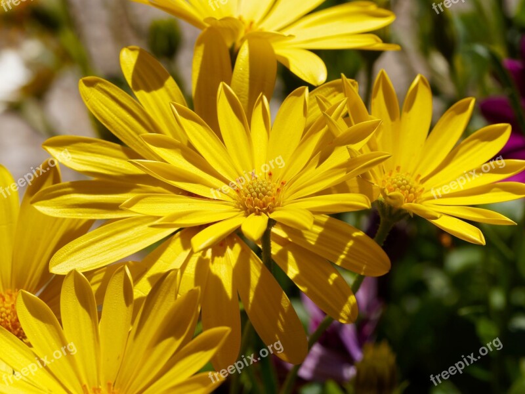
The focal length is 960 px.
Please check if the yellow flower at (x=230, y=249)'s width goes beyond 3 centimetres. True or false? true
The yellow petal at (x=40, y=236) and the purple flower at (x=341, y=337): distance? Use a full sentence. The real-world distance between the yellow petal at (x=40, y=236) and the purple flower at (x=341, y=337) is approximately 8 centimetres.
